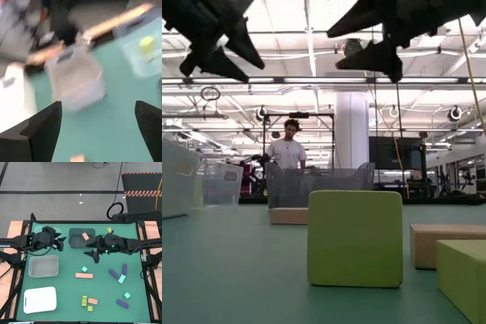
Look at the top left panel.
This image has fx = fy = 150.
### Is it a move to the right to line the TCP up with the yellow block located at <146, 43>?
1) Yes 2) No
1

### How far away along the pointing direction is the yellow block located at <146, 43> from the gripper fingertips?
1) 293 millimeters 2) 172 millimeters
1

